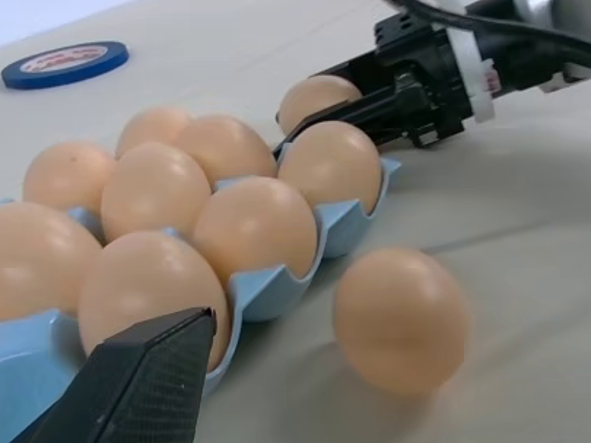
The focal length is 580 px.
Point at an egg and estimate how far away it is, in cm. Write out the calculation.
Position in the image: (402, 314)
Endpoints: (349, 269), (453, 373)
Size in the image = sqrt((453 - 349)^2 + (373 - 269)^2) = 147 px
Actual size: about 4.5 cm
Distance from the camera = focal length * actual size / size in the image = 580 * 4.5 / 147 = 17.8 cm
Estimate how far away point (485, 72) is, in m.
0.274
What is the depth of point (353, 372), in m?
0.196
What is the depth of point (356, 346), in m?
0.174
